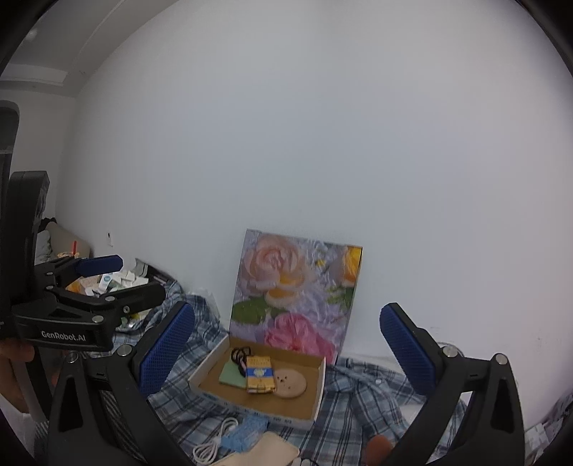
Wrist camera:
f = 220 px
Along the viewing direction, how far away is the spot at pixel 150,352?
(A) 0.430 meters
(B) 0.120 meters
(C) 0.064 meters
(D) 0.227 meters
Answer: (C)
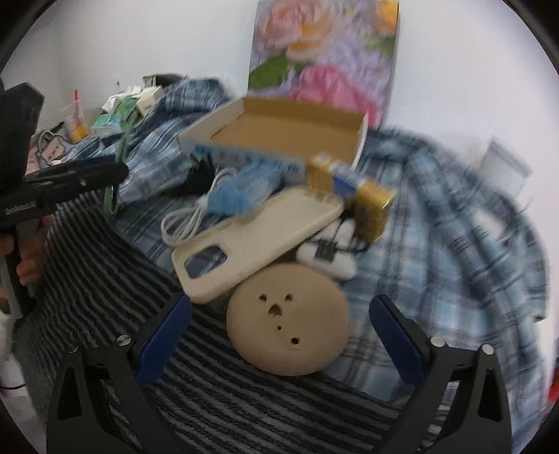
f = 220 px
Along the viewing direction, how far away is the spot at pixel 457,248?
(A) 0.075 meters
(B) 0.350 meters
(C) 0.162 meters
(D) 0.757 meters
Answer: (C)
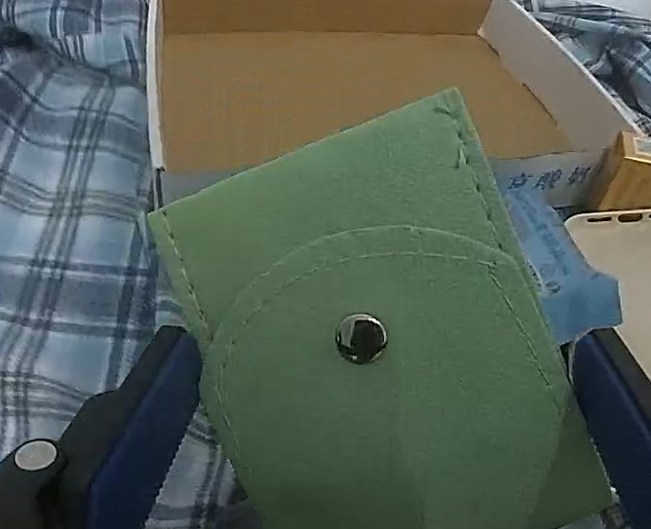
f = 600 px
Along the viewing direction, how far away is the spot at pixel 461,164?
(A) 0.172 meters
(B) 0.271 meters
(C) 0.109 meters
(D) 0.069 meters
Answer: (C)
